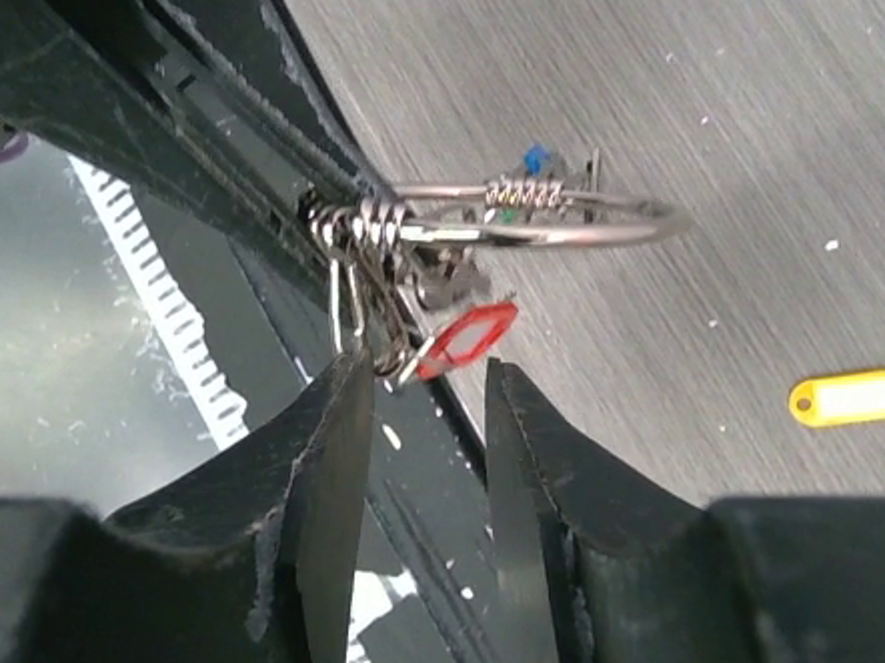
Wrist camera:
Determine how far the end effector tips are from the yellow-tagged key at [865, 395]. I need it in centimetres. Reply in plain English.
Straight-line range from the fingertips to the yellow-tagged key at [865, 395]: 27.3 centimetres.
